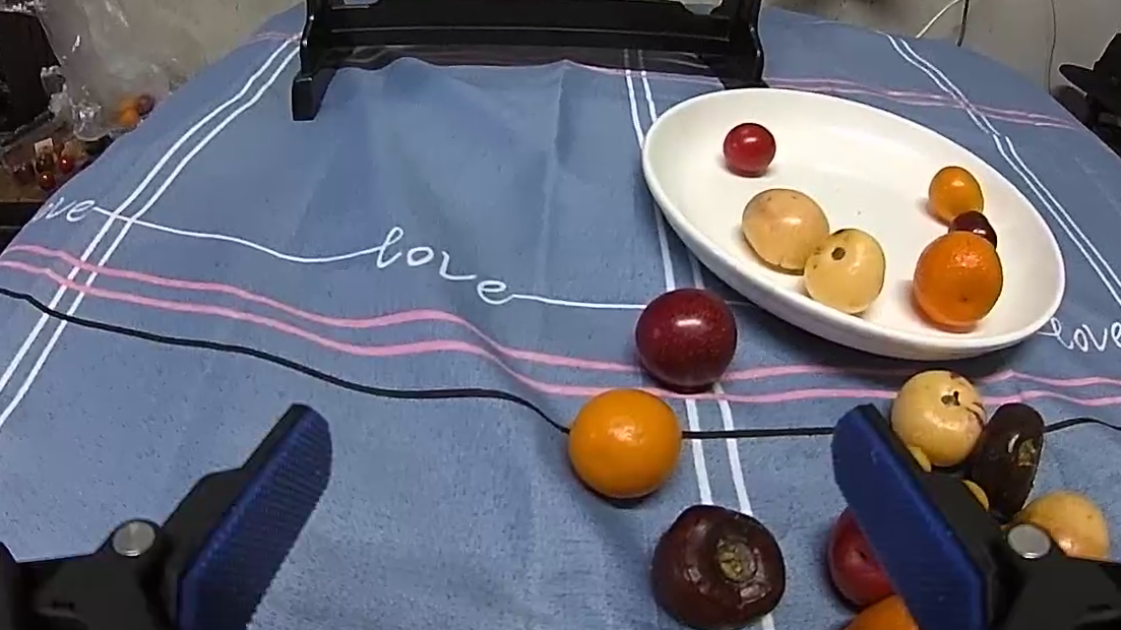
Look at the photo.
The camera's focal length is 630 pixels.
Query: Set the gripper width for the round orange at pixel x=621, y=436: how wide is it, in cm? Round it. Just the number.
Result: 4
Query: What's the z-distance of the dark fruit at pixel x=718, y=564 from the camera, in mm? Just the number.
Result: 164
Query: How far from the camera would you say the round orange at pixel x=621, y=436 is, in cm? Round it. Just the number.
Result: 19
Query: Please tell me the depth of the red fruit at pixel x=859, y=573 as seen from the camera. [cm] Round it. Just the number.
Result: 16
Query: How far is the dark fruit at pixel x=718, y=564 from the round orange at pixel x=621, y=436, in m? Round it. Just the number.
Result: 0.05
